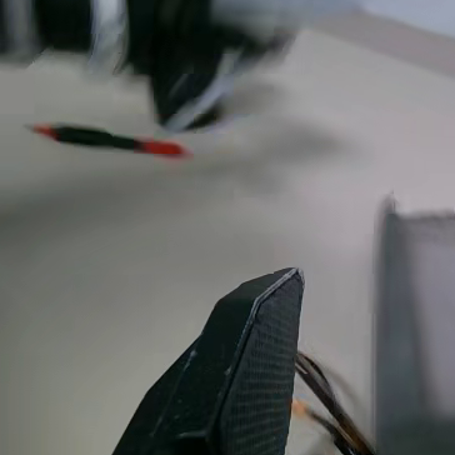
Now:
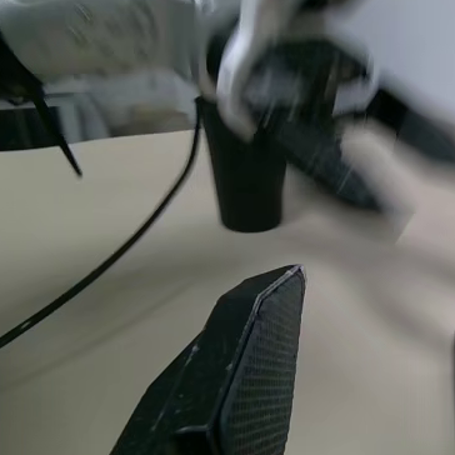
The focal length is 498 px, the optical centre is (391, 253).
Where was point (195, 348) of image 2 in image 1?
on the gripper
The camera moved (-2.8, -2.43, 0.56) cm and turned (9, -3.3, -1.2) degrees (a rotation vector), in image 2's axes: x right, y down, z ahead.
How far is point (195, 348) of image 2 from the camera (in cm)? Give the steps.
In image 1: it moves with the camera, so can't triangulate
Depth by eye ≈ 6.8 cm
